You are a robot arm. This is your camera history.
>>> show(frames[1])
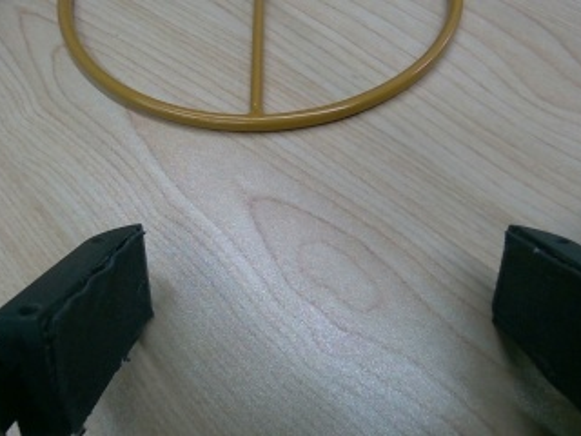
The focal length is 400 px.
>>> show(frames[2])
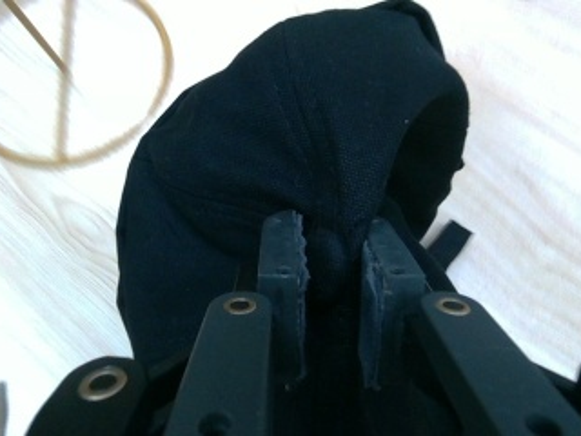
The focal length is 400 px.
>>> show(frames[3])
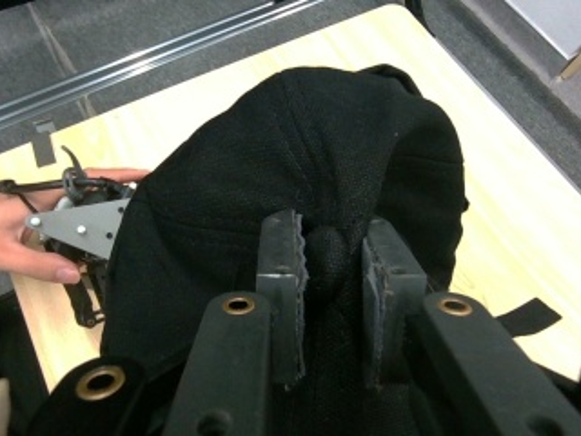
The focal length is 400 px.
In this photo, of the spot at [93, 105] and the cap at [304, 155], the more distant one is the spot at [93, 105].
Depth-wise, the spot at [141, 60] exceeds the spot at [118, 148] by 0.819 metres.
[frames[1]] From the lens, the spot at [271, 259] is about 0.105 metres away.
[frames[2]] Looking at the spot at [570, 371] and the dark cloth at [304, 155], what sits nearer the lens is the dark cloth at [304, 155].
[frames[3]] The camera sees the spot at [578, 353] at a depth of 0.401 metres.
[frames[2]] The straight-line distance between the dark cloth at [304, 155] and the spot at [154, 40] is 0.252 metres.
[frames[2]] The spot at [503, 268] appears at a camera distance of 0.261 metres.
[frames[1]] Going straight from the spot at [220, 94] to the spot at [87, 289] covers 0.085 metres.
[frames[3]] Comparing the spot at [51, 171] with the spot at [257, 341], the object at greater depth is the spot at [51, 171].
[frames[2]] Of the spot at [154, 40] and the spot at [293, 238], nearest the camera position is the spot at [293, 238].
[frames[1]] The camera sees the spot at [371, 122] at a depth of 0.126 metres.
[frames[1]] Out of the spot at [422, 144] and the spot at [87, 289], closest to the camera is the spot at [87, 289].
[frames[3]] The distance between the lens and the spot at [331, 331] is 0.091 metres.
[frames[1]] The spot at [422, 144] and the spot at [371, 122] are 0.017 metres apart.
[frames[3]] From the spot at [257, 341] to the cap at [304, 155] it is 0.064 metres.
